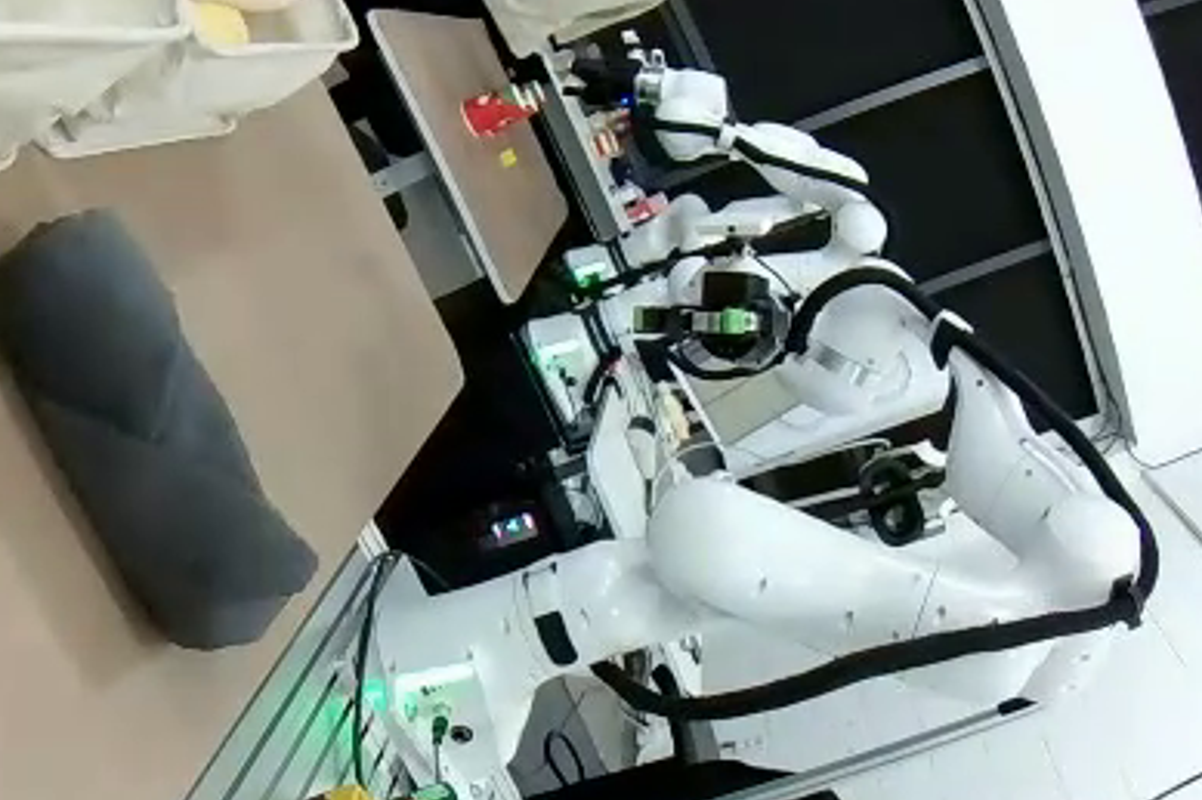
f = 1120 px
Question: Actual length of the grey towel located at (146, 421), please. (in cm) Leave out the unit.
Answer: 21

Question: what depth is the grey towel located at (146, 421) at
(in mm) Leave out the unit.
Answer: 478

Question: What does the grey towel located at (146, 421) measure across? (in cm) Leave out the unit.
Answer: 8

